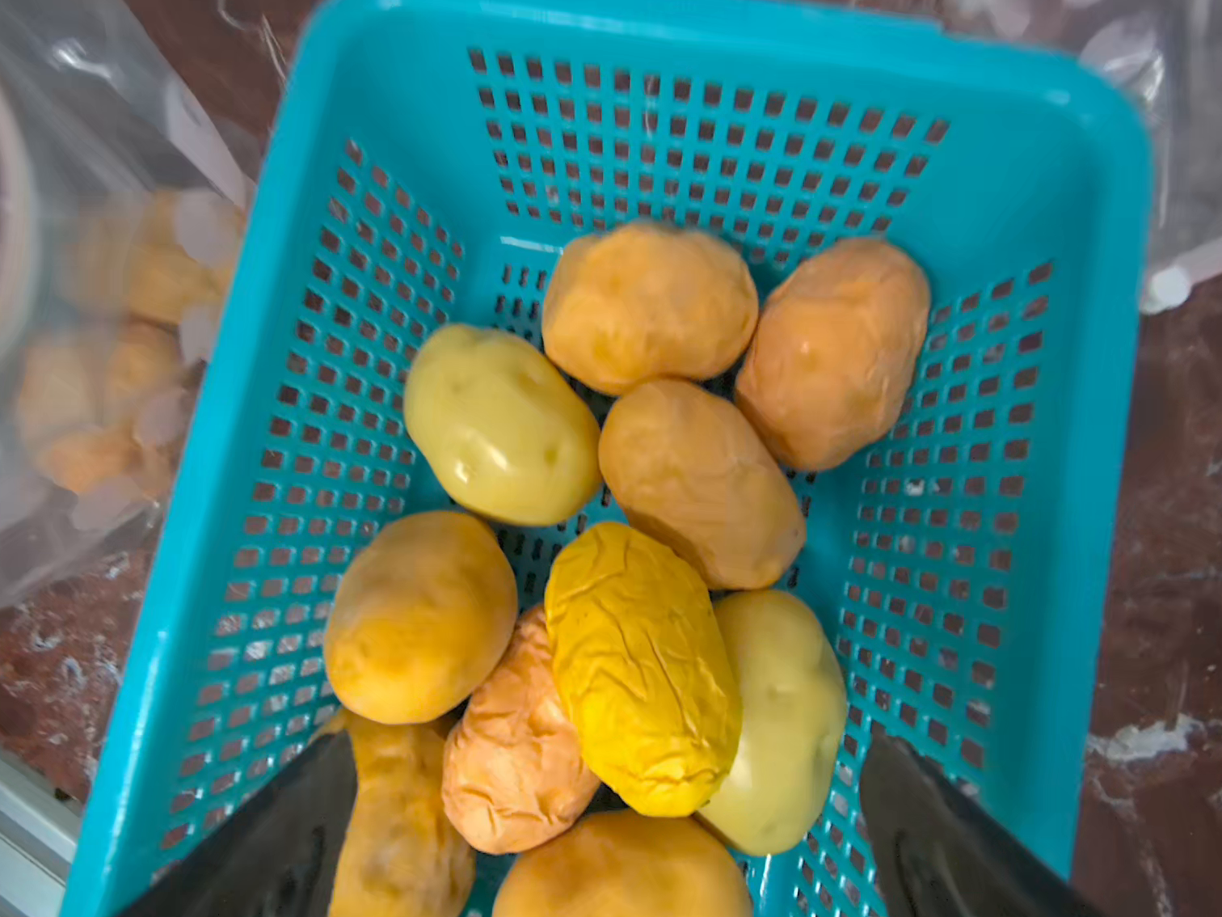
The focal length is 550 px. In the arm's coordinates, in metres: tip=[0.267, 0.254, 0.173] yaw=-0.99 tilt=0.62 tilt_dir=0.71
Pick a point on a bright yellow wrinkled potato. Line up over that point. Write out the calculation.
Bright yellow wrinkled potato: at (638, 668)
Spot straight below the gripper: (627, 668)
Error right in the picture ~ 0.004 m
Error up in the picture ~ 0.000 m
Picture right, in the arm's axes = (cos(yaw), sin(yaw)) = (cos(-0.99), sin(-0.99)) = (0.549, -0.836)
Picture up, in the arm's axes = (-sin(yaw), cos(yaw)) = (0.836, 0.549)
Move = error right * picture right + error up * picture up = 0.004 * (0.549, -0.836) + 0.000 * (0.836, 0.549) = (0.002, -0.003) m
New position = tip + move = (0.267, 0.254) + (0.002, -0.003) = (0.269, 0.251) m
Distance to move = sqrt(0.002**2 + (-0.003)**2) = 0.004 m
Lined up before the move (within 0.02 m)? 0.004 < 0.02, so yes
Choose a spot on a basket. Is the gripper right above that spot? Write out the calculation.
Basket: at (684, 7)
Spot straight below the gripper: (627, 668)
Error right in the picture ~ 0.020 m
Error up in the picture ~ 0.189 m
Picture right, in the arm's axes = (cos(yaw), sin(yaw)) = (cos(-0.99), sin(-0.99)) = (0.549, -0.836)
Picture up, in the arm's axes = (-sin(yaw), cos(yaw)) = (0.836, 0.549)
Move = error right * picture right + error up * picture up = 0.020 * (0.549, -0.836) + 0.189 * (0.836, 0.549) = (0.169, 0.087) m
New position = tip + move = (0.267, 0.254) + (0.169, 0.087) = (0.436, 0.341) m
Distance to move = sqrt(0.169**2 + 0.087**2) = 0.190 m
Lined up (within 0.02 m)? 0.190 >= 0.02, so no
